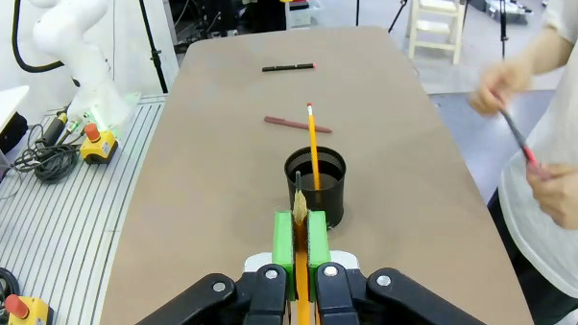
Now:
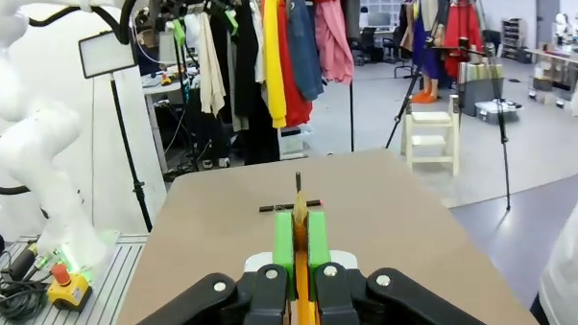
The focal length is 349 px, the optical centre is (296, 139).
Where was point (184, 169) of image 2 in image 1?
[194, 40]
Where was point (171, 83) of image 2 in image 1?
out of view
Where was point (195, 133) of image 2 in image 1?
[204, 6]
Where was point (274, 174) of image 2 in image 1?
[279, 45]
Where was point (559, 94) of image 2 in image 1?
hidden
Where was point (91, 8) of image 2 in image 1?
out of view
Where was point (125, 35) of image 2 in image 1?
out of view
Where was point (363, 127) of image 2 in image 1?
[371, 6]
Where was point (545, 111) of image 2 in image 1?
hidden
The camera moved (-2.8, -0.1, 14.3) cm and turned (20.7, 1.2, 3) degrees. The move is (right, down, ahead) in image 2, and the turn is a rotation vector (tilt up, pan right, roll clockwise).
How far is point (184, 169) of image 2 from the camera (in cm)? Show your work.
Match in image 1: (194, 40)
Lens distortion: too large to triangulate
Depth by eye: about 309.7 cm
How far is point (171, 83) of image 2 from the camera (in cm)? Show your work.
Match in image 1: out of view, so can't triangulate
Depth by eye: about 295.4 cm
